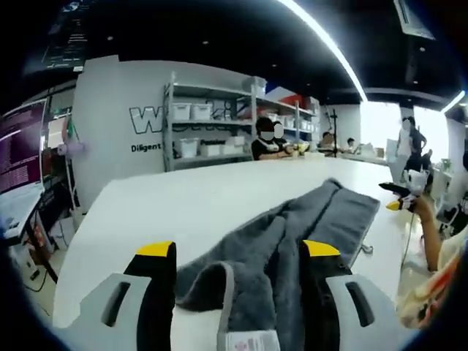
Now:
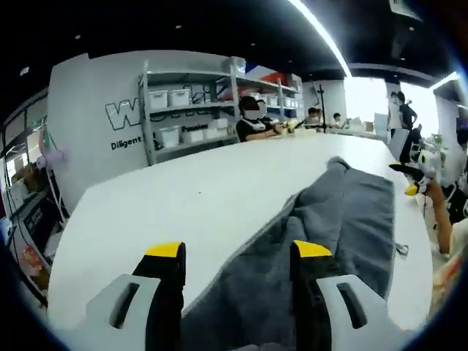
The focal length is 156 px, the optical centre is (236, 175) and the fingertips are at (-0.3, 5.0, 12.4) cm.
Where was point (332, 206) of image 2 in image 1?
[312, 213]
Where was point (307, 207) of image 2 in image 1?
[292, 212]
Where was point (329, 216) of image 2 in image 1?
[307, 220]
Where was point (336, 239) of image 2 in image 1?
[306, 236]
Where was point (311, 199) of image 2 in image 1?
[297, 207]
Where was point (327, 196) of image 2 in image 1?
[312, 206]
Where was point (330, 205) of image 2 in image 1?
[311, 213]
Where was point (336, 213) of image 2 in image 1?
[314, 219]
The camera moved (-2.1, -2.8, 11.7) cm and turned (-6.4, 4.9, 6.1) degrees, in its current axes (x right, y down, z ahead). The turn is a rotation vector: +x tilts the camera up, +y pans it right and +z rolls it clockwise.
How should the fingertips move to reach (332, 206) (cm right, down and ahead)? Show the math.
Match in image 1: (312, 213)
Lens distortion: too large to triangulate
Depth ~ 25.8 cm
Right of the camera ~ 18.7 cm
Down from the camera ~ 6.1 cm
From the fingertips = (right, down, depth) - fingertips = (18.7, 6.1, 25.8) - (-0.3, 5.0, 12.4) = (19.0, 1.1, 13.4) cm
Between the fingers? no
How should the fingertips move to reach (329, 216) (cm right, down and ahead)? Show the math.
Match in image 1: (307, 220)
Lens distortion: too large to triangulate
Depth ~ 23.1 cm
Right of the camera ~ 16.3 cm
Down from the camera ~ 7.3 cm
From the fingertips = (right, down, depth) - fingertips = (16.3, 7.3, 23.1) - (-0.3, 5.0, 12.4) = (16.6, 2.3, 10.7) cm
Between the fingers? no
